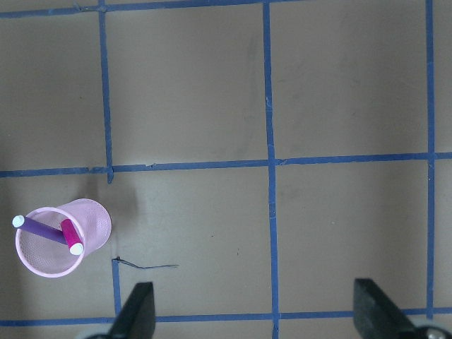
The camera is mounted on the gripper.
Input: I need the distance between the fingertips and the pink pen. [m] A rough figure will do.
Output: Distance is 0.31 metres.
